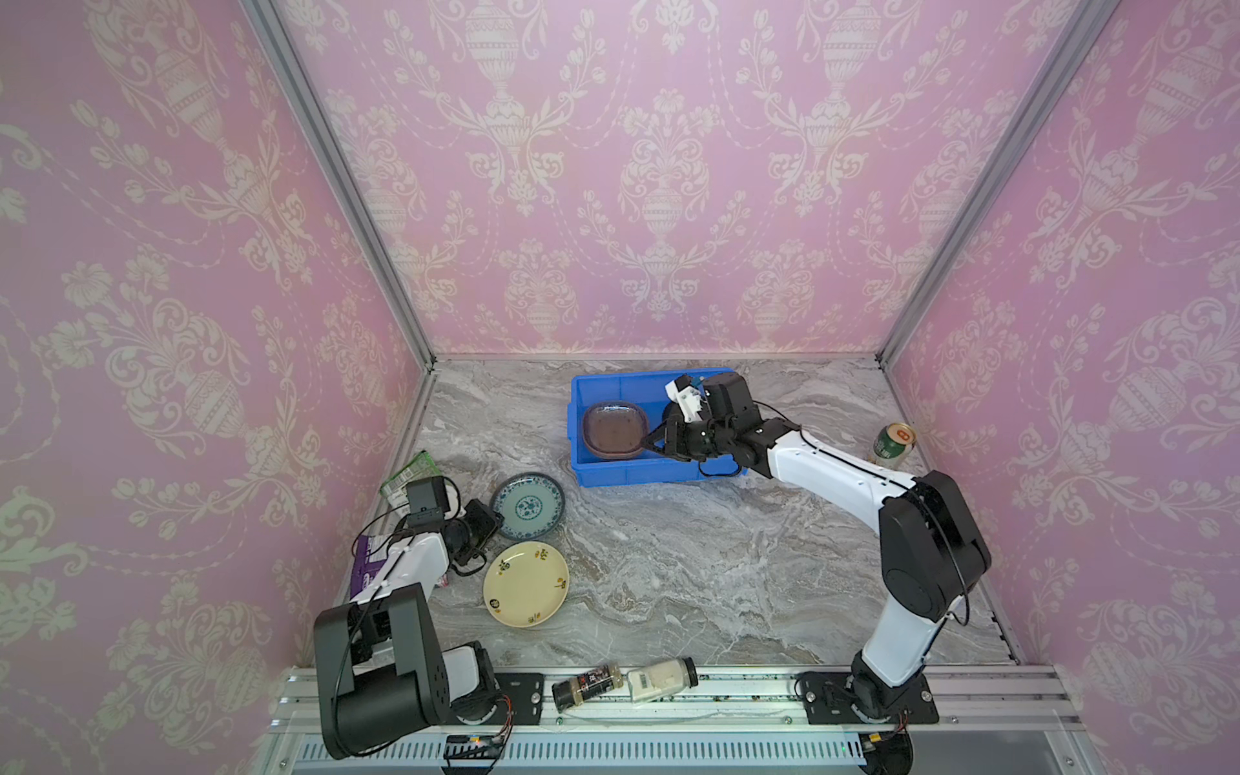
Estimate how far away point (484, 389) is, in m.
1.175
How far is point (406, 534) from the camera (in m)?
0.647
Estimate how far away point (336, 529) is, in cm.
91.5
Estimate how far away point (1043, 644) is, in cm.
80.1
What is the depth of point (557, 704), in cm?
72.5
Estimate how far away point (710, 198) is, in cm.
94.2
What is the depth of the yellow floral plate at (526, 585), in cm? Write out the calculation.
True span: about 15.4 cm
Edges: (483, 585), (569, 585)
Apparent span = 569 - 483 = 86 px
Focal length: about 480 px
Distance from the camera = focal length * true span / apparent span = 480 * 15.4 / 86 = 86.0 cm
